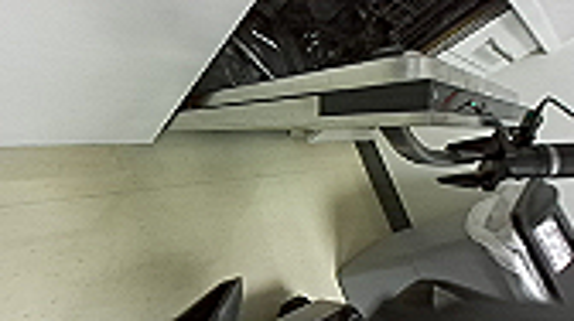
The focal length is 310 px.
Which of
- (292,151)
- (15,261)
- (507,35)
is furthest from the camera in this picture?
(292,151)

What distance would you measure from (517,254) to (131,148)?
103.1 centimetres

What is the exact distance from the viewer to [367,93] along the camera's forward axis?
1.328 feet

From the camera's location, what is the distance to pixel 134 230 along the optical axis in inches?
32.77

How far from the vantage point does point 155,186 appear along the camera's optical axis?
912 millimetres

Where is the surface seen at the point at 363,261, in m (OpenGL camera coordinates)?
(0.296, -0.388, -1.192)

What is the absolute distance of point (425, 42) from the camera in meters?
1.050

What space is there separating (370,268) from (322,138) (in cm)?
50.6

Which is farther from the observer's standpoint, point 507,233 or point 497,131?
point 507,233

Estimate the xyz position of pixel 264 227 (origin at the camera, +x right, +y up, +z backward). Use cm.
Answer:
(-7.8, -23.6, -109.6)

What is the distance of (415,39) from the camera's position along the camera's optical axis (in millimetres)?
1048

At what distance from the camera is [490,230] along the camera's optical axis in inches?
29.31

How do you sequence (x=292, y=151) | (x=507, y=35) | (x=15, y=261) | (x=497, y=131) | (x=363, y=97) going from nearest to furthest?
(x=363, y=97), (x=497, y=131), (x=15, y=261), (x=507, y=35), (x=292, y=151)

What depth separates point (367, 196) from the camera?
1.587 m

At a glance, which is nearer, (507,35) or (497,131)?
(497,131)

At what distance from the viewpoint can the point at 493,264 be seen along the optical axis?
2.497ft

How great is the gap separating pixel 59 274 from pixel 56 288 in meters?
0.029

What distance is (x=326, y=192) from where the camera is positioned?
1393 millimetres

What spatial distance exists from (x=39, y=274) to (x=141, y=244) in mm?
217

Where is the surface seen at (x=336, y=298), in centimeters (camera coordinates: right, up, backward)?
(18.7, -52.1, -116.6)

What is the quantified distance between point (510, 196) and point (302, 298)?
652 mm

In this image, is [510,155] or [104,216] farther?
[104,216]

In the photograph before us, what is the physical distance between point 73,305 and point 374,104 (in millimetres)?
782
